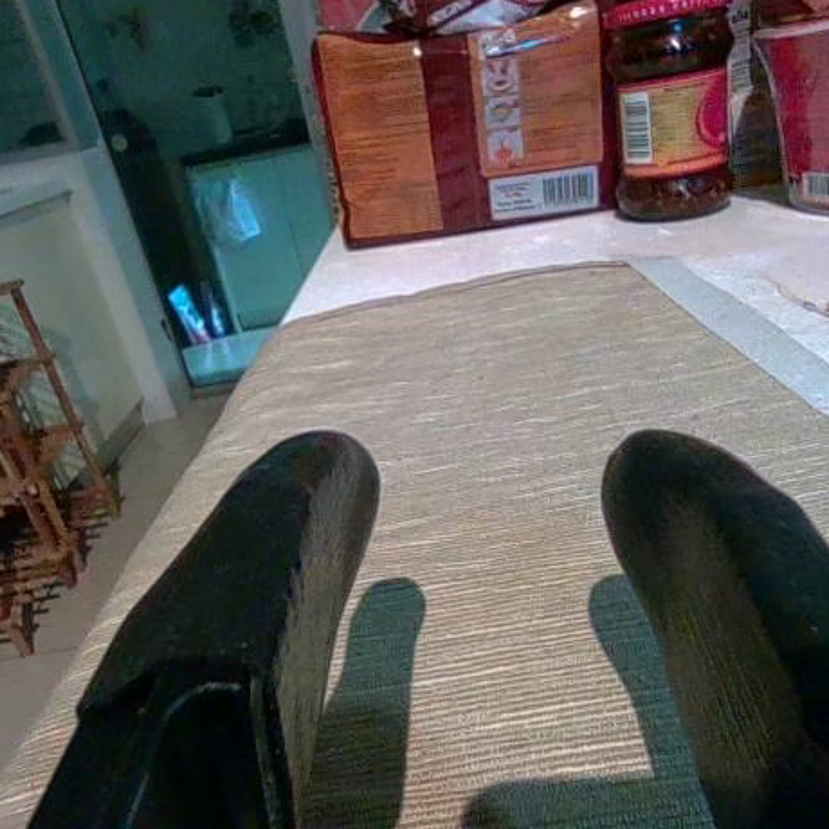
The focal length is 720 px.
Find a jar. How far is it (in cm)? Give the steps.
Pixel: (671, 45)
Edges: (617, 102), (727, 102)
Size in pixels = 727 - 617 = 110 px
Physical size ≈ 5.6 cm
Distance from the camera = focal length × physical size / size in pixels = 720 × 5.6 / 110 = 36.7 cm
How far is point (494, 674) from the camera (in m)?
0.129
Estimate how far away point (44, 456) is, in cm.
145.5
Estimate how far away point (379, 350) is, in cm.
29.3
